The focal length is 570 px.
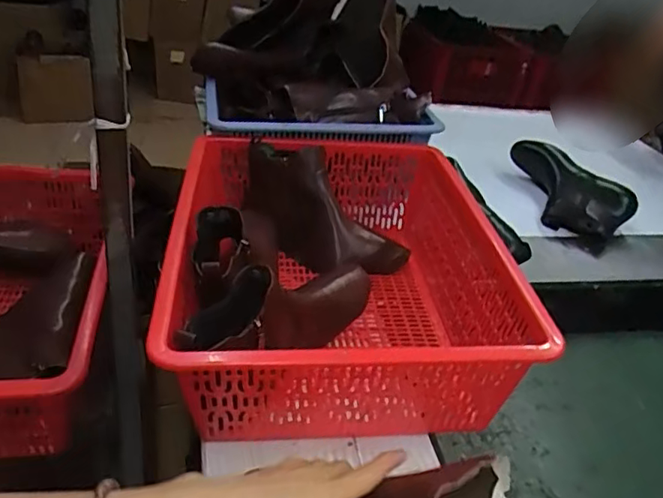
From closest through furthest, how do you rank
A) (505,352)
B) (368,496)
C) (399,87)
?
(368,496), (505,352), (399,87)

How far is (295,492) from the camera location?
413 mm

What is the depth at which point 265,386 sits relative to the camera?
1.682 ft

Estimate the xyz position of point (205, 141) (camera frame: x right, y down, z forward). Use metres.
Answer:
(-0.184, -0.157, 0.828)

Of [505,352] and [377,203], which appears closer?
[505,352]

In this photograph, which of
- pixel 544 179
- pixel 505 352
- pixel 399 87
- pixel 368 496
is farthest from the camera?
pixel 544 179

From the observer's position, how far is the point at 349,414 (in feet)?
1.835

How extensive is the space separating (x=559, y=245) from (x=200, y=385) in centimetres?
74.8

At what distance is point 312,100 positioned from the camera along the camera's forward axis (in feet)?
2.925

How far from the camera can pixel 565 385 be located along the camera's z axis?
75.7 centimetres

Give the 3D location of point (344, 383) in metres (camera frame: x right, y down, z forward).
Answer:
(0.012, 0.122, 0.515)

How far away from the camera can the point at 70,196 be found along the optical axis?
95.0 centimetres

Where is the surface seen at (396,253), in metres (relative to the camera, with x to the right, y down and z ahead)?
(0.094, 0.007, 0.820)

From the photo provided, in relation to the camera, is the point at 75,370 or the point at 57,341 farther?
the point at 57,341

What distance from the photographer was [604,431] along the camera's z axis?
696 millimetres

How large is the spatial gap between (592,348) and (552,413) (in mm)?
186

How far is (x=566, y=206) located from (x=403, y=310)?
450 mm

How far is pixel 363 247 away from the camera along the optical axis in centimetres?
80.7

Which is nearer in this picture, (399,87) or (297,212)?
(297,212)

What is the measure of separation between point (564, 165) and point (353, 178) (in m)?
0.458

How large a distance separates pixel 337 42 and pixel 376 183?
27.6cm

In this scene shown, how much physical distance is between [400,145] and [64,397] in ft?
1.882

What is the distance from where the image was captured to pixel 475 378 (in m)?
0.528
